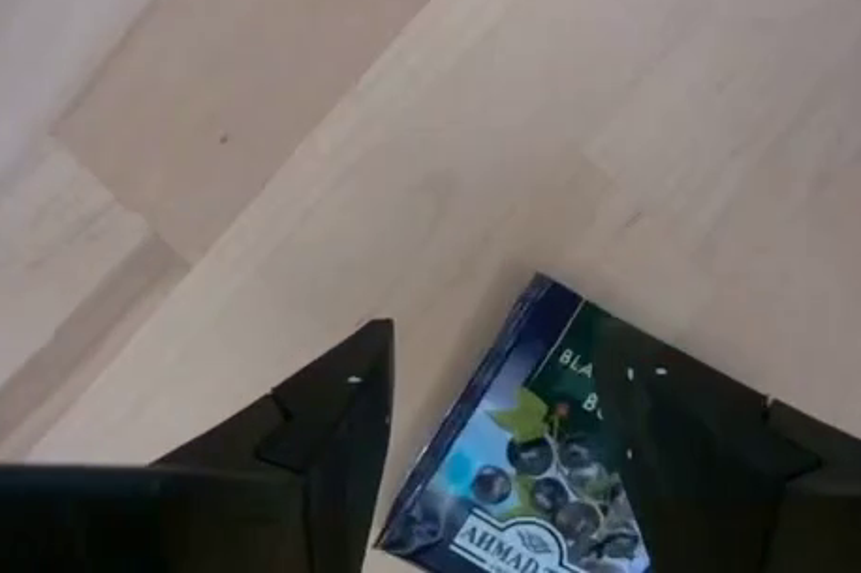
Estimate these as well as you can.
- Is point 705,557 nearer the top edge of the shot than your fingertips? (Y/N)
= N
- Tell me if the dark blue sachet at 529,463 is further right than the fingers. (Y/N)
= Y
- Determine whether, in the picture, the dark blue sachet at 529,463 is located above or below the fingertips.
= below
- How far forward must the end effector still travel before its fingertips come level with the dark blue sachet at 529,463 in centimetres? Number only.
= 1.5
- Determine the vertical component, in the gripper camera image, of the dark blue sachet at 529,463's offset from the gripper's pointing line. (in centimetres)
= down by 3.8
